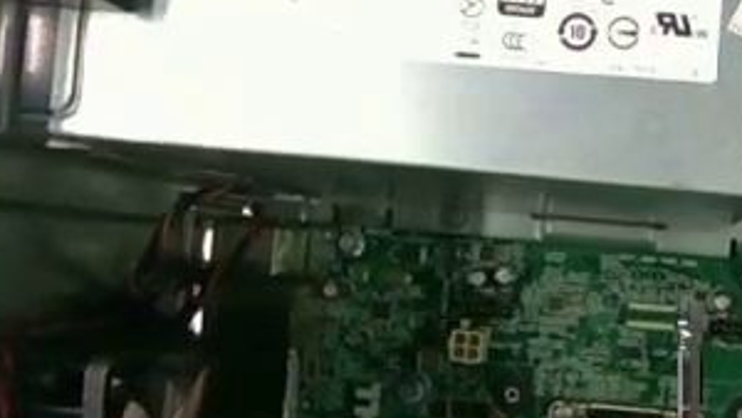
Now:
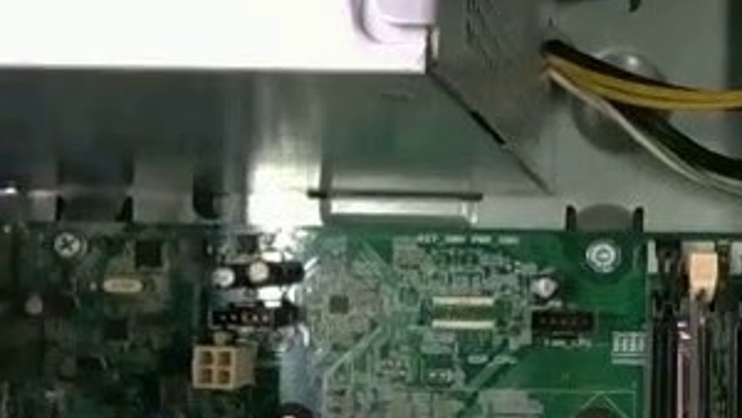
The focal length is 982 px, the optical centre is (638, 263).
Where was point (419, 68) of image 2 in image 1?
out of view
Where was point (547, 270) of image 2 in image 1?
[719, 288]
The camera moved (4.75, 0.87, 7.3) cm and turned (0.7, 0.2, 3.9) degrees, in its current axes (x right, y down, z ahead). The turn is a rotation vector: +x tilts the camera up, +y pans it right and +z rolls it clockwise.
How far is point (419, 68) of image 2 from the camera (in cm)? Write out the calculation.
Same point in image 1: out of view, so can't triangulate
Estimated depth ≈ 10.1 cm
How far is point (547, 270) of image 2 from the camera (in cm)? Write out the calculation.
Same point in image 1: (719, 288)
Lens distortion: small
Corrected for the turn = (719, 288) rotated by (-0.7, -0.2, -3.9) degrees = (718, 295)
Disparity in x = 718 - 547 = 171 px
Pixels from centre = 718 - 638 = 80 px
Depth = (focal length · move right - pixels from centre · move ahead) / disparity = (982 · 4.75 - 80 · 7.3) / 171 = (4664.5 - 584) / 171 = 4080.5 / 171 = 23.9 cm
